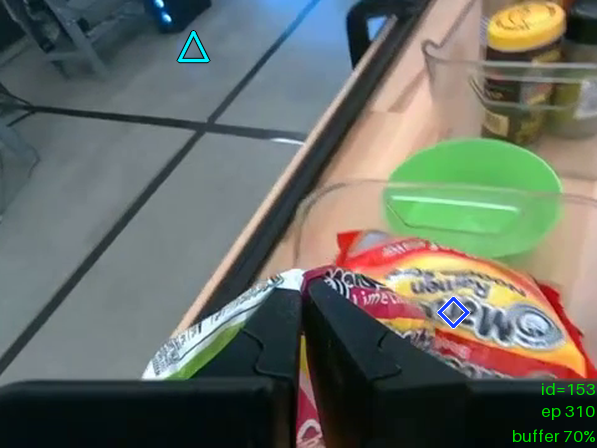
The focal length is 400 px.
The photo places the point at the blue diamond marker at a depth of 19.7 cm.
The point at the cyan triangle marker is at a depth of 308.0 cm.
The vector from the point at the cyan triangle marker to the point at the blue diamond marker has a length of 333.5 cm.
